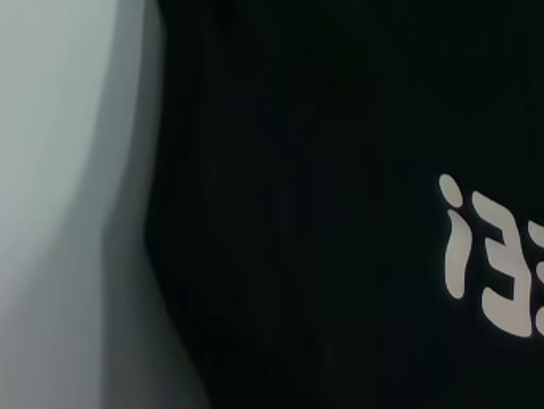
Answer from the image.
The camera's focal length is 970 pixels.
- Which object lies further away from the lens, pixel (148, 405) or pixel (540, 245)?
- Pixel (540, 245).
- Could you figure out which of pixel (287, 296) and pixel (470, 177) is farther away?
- Pixel (470, 177).
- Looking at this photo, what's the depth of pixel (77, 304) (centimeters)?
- 22.1 cm.
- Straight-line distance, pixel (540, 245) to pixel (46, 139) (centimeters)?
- 24.7 cm.
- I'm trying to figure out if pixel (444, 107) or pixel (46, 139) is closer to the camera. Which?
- Pixel (46, 139).
